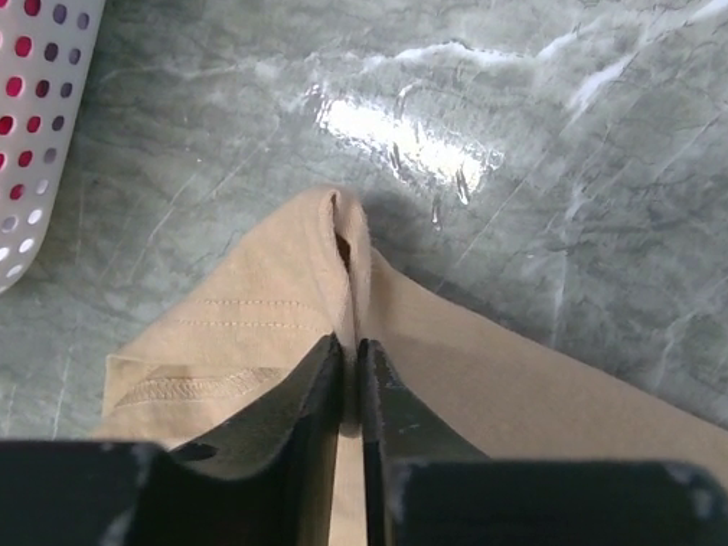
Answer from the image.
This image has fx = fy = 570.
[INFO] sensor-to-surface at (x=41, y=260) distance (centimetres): 22
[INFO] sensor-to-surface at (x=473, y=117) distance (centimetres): 17
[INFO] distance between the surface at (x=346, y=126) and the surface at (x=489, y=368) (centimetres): 9
